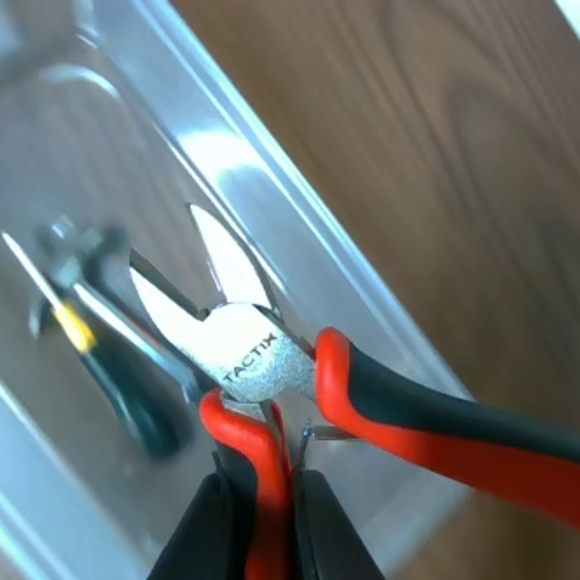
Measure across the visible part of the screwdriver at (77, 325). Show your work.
Real size ≈ 15.2 cm
Endpoints: (4, 240), (179, 445)
Size in the image = √((179 - 4)² + (445 - 240)²) = 270 px
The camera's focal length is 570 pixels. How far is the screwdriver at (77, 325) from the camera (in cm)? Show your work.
Depth = focal length × real size / size in the image = 570 × 15.2 / 270 = 32.1 cm
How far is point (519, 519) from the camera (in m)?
0.360
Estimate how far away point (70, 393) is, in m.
0.317
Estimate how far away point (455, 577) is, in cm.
35.0
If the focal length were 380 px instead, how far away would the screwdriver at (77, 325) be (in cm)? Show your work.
Depth = focal length × real size / size in the image = 380 × 15.2 / 270 = 21.4 cm
